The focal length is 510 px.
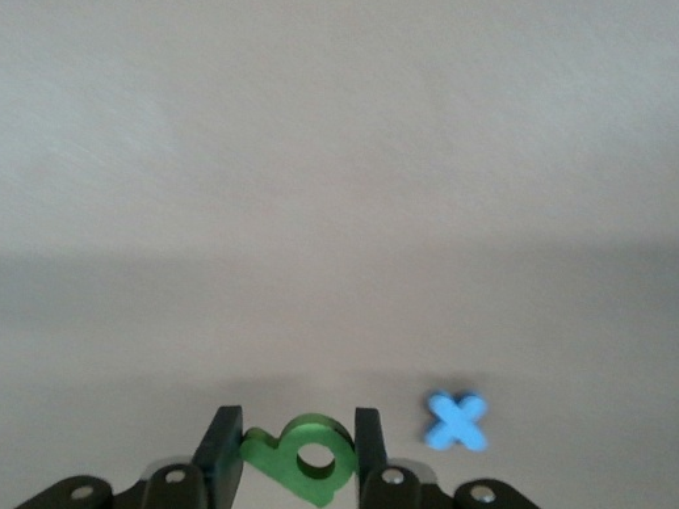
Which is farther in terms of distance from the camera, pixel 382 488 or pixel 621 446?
pixel 621 446

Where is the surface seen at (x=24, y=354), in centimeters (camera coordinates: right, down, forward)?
(-14.0, 4.5, 22.1)

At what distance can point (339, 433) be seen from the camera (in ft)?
0.479

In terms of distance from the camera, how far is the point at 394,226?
0.211m

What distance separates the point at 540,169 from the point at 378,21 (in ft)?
0.287

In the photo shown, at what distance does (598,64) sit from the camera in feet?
0.661

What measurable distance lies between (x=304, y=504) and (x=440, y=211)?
143mm

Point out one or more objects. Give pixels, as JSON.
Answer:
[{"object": "small green letter", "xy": [305, 458]}]

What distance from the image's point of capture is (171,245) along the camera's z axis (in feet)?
0.702

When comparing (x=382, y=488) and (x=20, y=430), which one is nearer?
(x=382, y=488)

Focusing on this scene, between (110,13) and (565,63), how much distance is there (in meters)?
0.182

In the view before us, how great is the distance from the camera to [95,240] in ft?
0.704

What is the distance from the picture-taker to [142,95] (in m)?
0.207

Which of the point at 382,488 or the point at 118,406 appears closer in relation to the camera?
the point at 382,488

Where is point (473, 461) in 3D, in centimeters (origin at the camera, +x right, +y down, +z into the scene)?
(5.9, 9.1, 22.2)

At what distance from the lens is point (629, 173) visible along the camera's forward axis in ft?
0.676

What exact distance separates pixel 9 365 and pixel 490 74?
0.241 m

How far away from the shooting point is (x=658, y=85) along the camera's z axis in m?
0.202
